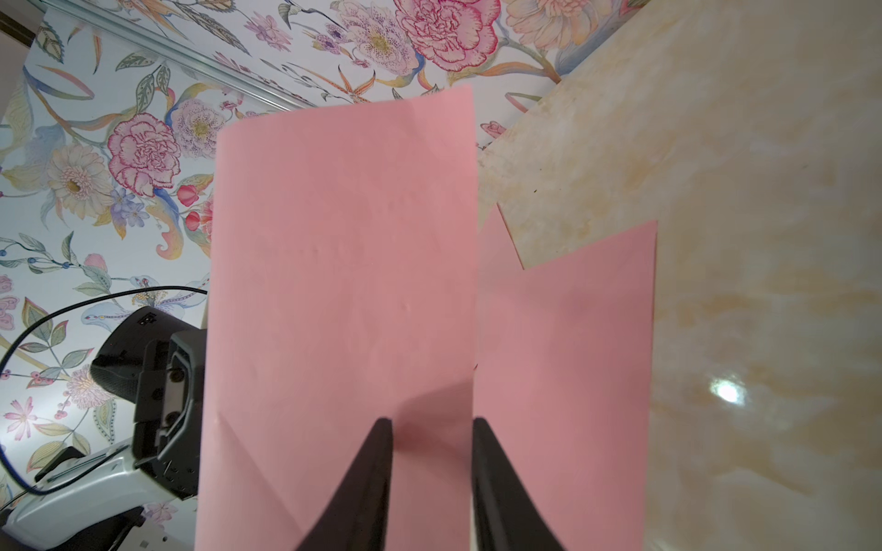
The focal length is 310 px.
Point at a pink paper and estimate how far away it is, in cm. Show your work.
Position in the image: (344, 239)
Edges: (209, 315), (475, 324)
Apparent span = sqrt((475 - 209)**2 + (324 - 315)**2) = 266 px
Real span ~ 9.1 cm
Depth = focal length * real span / apparent span = 310 * 9.1 / 266 = 10.6 cm
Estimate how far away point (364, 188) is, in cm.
10.1
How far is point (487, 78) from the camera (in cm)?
41.4
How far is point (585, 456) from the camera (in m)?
0.167
